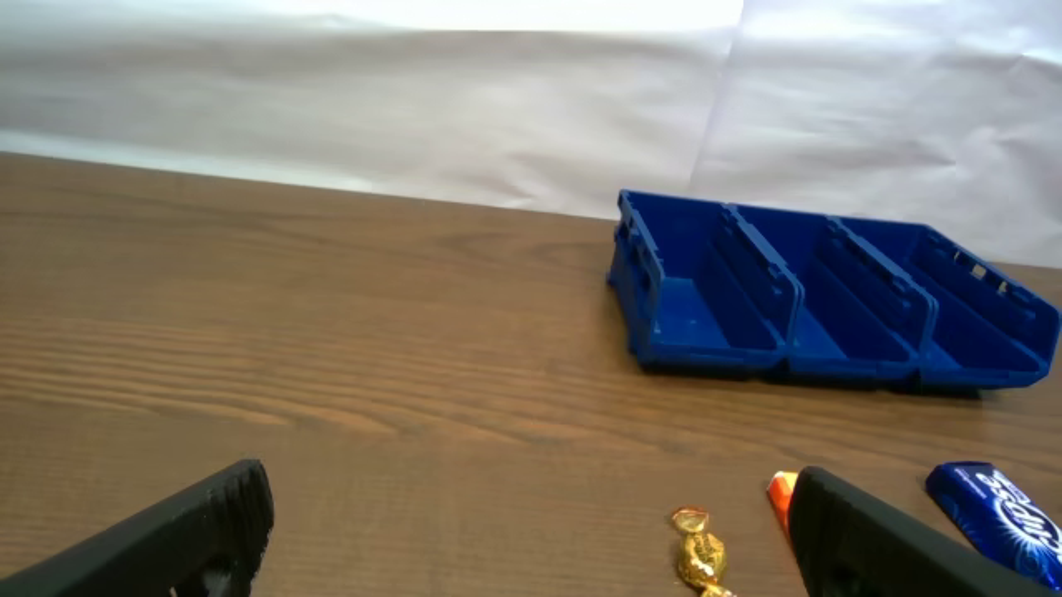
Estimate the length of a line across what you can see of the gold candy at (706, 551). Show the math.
Actual size: about 2.2 cm
Edge pixels: (679, 557), (723, 548)
Size in the image = sqrt((723 - 679)^2 + (557 - 548)^2) = 45 px
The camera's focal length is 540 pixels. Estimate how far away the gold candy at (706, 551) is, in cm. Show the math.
Distance from the camera = focal length * actual size / size in the image = 540 * 2.2 / 45 = 26.4 cm
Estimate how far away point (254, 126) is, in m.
0.576
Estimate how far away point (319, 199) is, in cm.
57.7
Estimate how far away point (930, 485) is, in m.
0.321
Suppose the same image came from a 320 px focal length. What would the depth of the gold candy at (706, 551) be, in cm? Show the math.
Distance from the camera = focal length * actual size / size in the image = 320 * 2.2 / 45 = 15.6 cm
